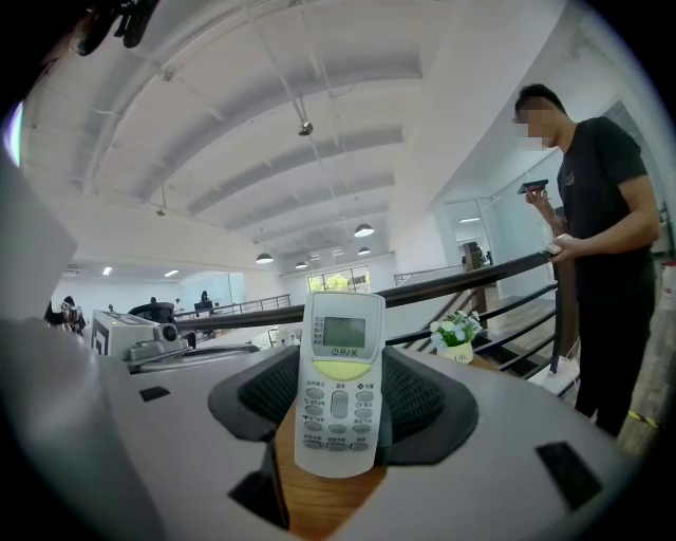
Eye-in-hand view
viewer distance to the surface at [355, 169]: 10.7 feet
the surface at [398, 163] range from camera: 10.4 feet
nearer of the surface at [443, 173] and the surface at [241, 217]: the surface at [443, 173]
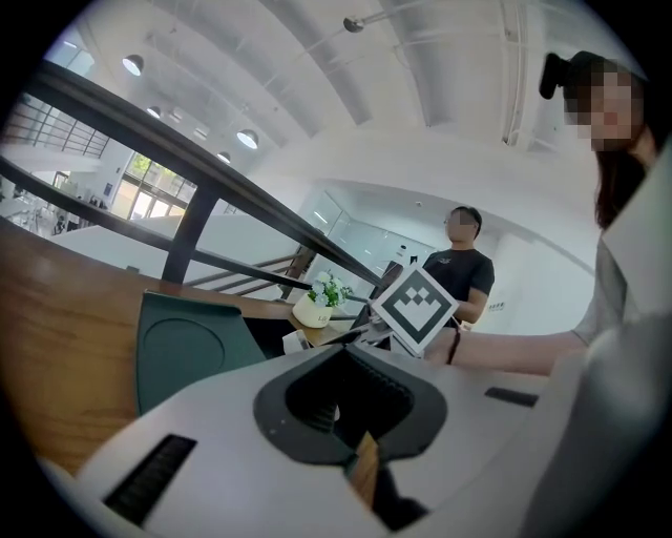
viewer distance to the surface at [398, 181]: 5.9 feet
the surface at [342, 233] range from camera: 13.6 feet
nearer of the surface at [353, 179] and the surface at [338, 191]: the surface at [353, 179]
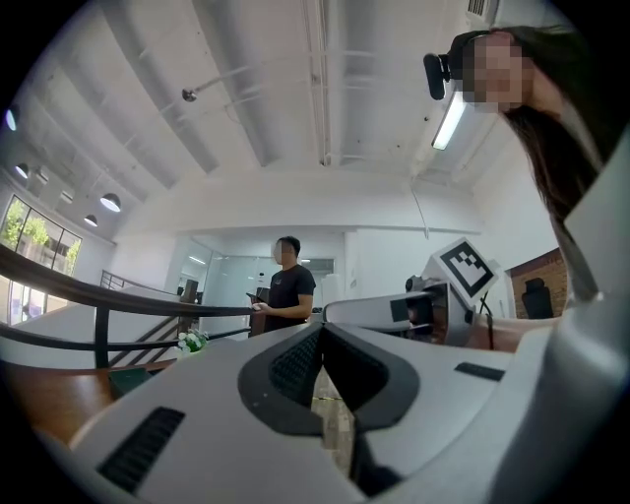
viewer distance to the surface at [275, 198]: 7.3 feet
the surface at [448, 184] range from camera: 7.1 feet
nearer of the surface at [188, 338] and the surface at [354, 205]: the surface at [188, 338]
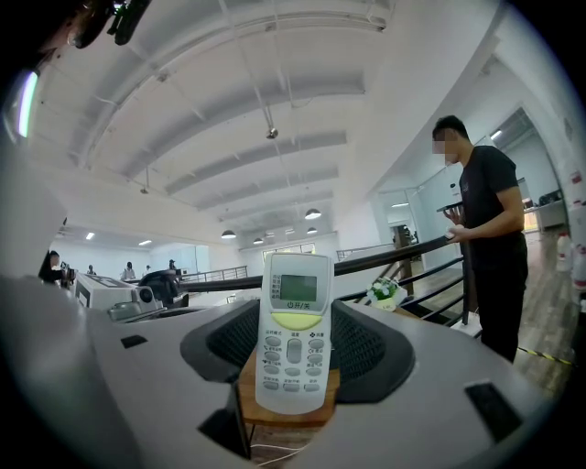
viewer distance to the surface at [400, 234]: 6.7 feet
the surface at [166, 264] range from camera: 13.0 feet
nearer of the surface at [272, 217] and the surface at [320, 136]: the surface at [320, 136]
